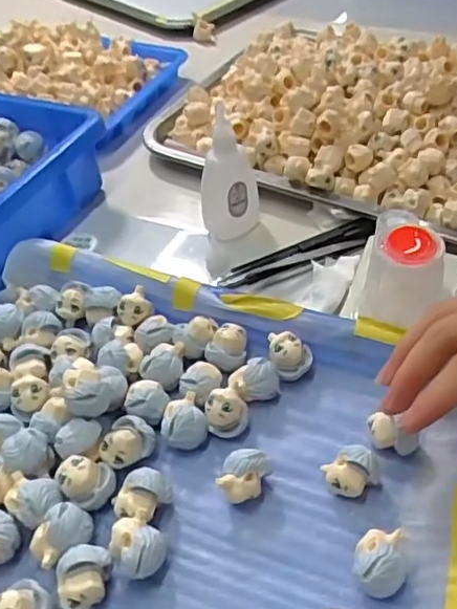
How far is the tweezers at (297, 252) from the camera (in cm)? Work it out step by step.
Edge pixels: (218, 286), (374, 222)
Real size across the view ~ 12.2 cm
Size in the image = sqrt((374 - 218)**2 + (286 - 222)**2) = 169 px
Focal length ~ 610 px
Depth = focal length * real size / size in the image = 610 * 12.2 / 169 = 44.0 cm
